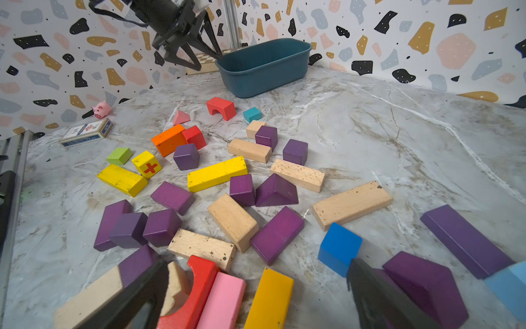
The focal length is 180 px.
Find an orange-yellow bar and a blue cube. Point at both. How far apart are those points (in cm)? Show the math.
Orange-yellow bar: pixel (270, 298), depth ≈ 16.3 cm
Blue cube: pixel (340, 247), depth ≈ 17.1 cm
Difference across the image ≈ 7.6 cm
Depth difference = 17.1 - 16.3 = 0.8 cm
Total distance = √(difference across the image² + depth difference²) = √(7.6² + 0.8²) = 7.6 cm
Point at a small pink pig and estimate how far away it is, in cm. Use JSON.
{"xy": [101, 109], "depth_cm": 49.8}
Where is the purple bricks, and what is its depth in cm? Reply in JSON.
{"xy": [173, 196], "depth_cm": 26.1}
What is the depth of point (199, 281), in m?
0.168
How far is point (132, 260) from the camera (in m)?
0.189
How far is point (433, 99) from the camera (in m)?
0.359
